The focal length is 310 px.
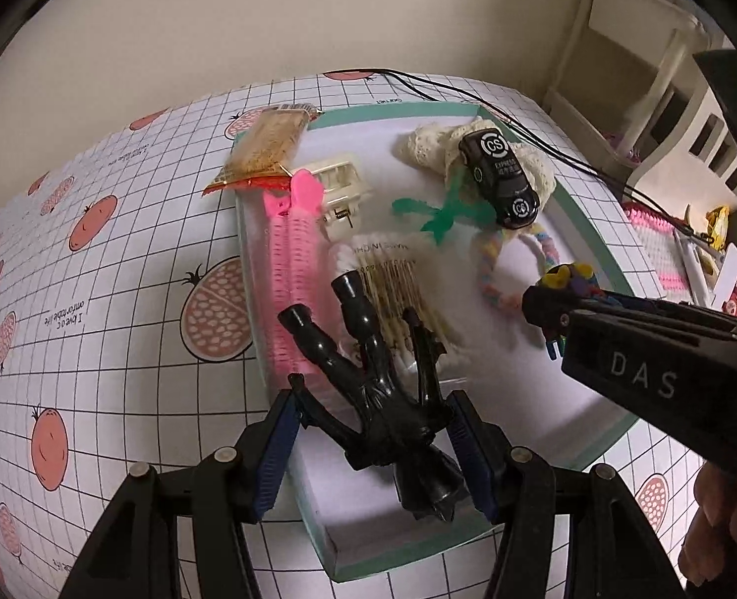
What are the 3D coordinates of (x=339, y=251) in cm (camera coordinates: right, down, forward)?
(-1.4, -2.3, 14.2)

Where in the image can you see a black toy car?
(500, 176)

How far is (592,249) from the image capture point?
17.8cm

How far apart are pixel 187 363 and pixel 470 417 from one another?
149 mm

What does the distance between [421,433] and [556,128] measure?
0.417 meters

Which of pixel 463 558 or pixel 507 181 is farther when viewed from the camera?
pixel 507 181

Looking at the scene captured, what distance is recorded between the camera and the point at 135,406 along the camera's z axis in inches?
5.28

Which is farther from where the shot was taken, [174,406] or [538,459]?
[174,406]

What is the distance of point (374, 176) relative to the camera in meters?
0.216

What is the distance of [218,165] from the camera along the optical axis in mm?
227

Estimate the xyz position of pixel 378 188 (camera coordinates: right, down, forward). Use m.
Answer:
(0.007, -0.080, 0.210)

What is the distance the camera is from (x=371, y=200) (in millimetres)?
204

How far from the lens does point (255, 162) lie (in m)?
0.147

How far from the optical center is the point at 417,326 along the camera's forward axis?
0.121 m

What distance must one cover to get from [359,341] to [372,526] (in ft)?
0.298

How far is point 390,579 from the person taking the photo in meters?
0.102

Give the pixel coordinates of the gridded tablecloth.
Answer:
[99,300]

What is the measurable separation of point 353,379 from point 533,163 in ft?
0.606

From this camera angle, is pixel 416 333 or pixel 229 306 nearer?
pixel 416 333

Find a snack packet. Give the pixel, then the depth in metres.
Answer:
[267,147], 0.153 metres
